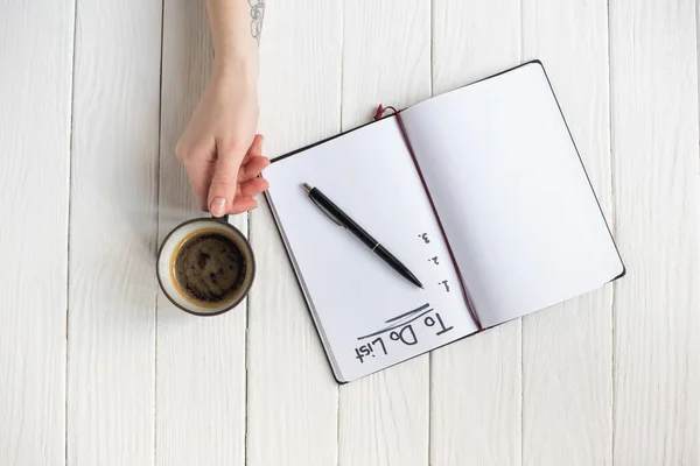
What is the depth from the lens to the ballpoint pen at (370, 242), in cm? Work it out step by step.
Edge pixels: (301, 184), (421, 288)
Actual size parallel to the image plane ≈ 19.6 cm
Apparent size = √((421 - 301)² + (288 - 184)²) = 159 px
Focal length ≈ 610 px
Depth = focal length × actual size / apparent size = 610 × 19.6 / 159 = 75.2 cm
